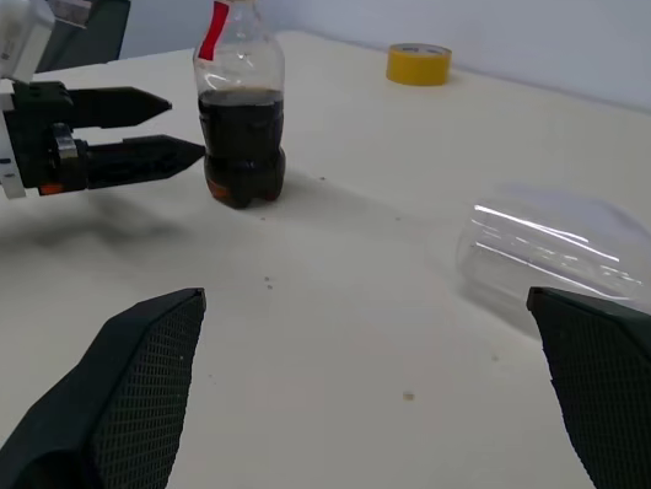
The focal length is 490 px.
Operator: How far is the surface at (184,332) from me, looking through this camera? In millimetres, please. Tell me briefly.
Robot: Relative to the camera, the surface at (184,332) sits at a depth of 92 mm.
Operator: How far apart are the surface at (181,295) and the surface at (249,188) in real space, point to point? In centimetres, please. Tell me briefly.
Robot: The surface at (249,188) lies at a distance from the surface at (181,295) of about 26.6 cm.
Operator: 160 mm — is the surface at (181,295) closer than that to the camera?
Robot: yes
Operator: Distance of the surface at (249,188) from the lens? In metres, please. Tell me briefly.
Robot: Measured from the camera, the surface at (249,188) is 0.355 m away.
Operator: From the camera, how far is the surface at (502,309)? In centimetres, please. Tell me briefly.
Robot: From the viewpoint of this photo, the surface at (502,309) is 28.6 cm away.
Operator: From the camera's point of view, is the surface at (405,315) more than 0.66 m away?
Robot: no
